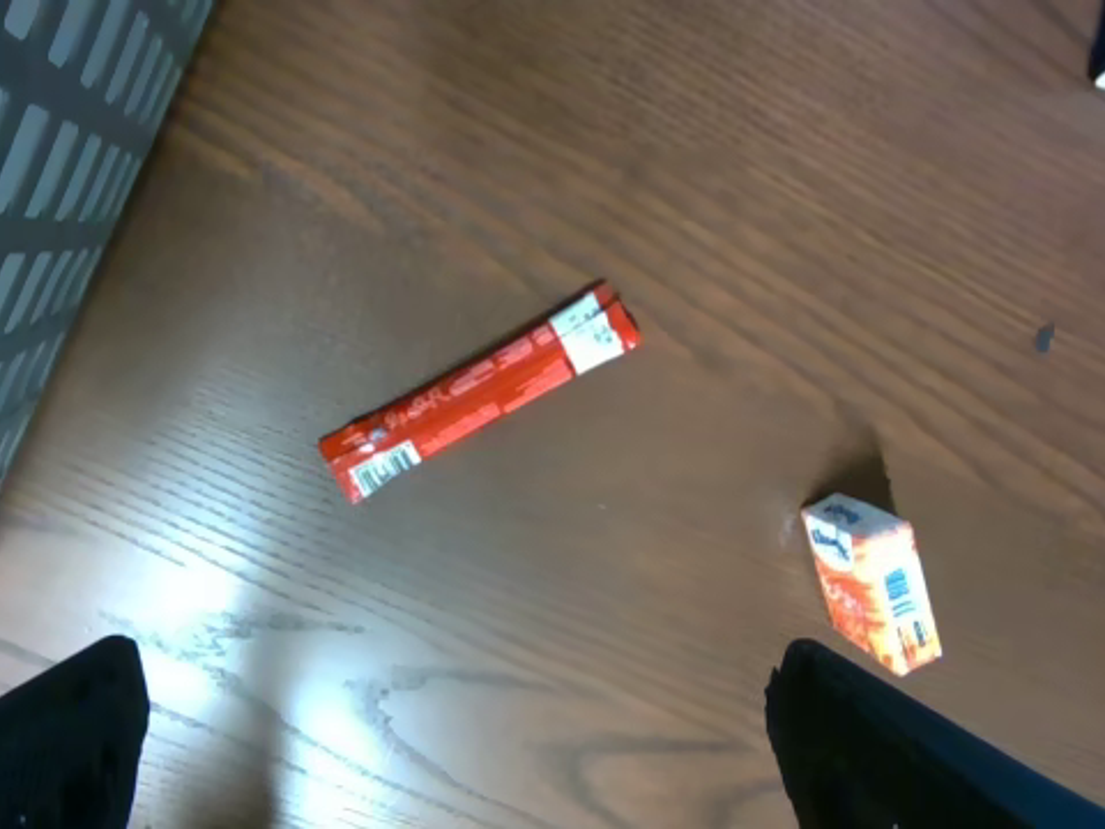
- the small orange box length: 8.8 cm.
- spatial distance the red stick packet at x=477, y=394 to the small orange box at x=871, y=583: 20.3 cm.
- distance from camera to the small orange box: 34.5 cm.
